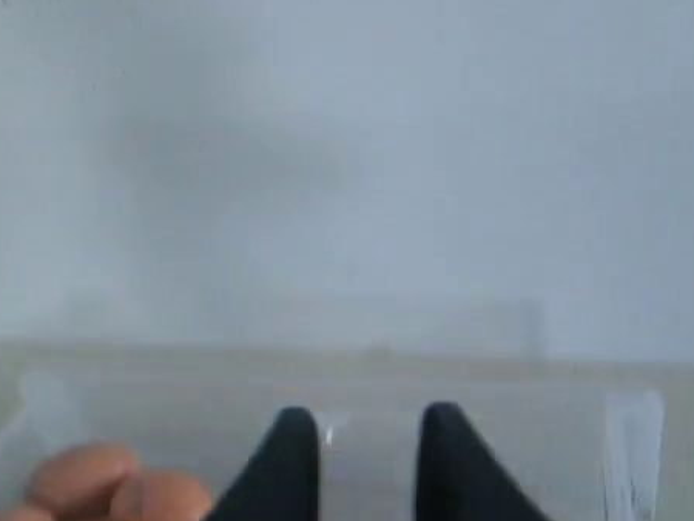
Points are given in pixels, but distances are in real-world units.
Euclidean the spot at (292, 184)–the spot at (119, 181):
13 cm
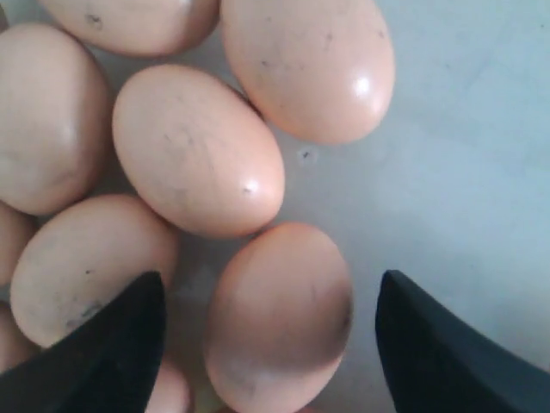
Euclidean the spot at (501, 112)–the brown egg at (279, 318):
10 cm
